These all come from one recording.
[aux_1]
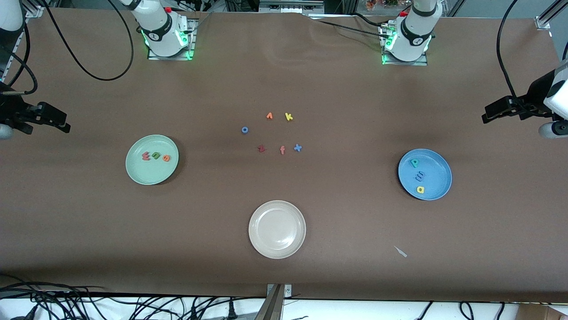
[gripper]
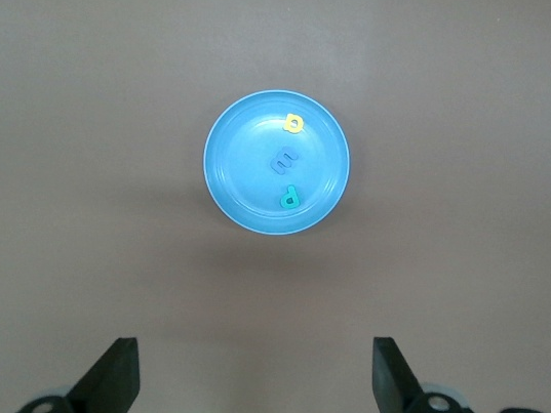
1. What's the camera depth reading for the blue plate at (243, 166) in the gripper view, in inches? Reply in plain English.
Looks like 21.9 inches.
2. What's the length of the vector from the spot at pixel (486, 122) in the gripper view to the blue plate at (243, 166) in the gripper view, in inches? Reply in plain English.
Straight line: 13.7 inches.
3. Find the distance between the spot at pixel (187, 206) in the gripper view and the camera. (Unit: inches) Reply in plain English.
Roughly 22.7 inches.
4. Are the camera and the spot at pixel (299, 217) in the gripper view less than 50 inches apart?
Yes.
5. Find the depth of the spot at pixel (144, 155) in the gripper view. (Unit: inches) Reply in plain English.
Looks like 22.0 inches.
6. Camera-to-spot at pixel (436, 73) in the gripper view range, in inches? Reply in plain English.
Around 21.0 inches.
